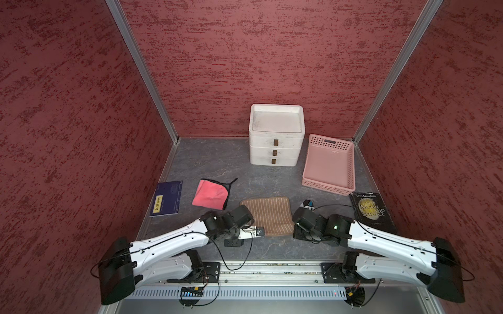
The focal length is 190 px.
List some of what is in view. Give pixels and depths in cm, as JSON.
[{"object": "pink grey dishcloth", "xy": [210, 194], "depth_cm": 95.7}, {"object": "blue book", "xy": [166, 201], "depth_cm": 94.3}, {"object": "white three-drawer storage box", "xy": [277, 132], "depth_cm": 91.5}]
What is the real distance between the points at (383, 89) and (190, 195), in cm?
113.1
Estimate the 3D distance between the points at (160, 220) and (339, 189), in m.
0.880
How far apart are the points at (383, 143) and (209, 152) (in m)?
0.980
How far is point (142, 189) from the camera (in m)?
0.930
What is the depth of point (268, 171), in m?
1.077
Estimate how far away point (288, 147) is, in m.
0.976
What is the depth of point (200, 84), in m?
0.980
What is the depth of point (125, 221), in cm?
80.2
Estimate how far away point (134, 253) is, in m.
0.428
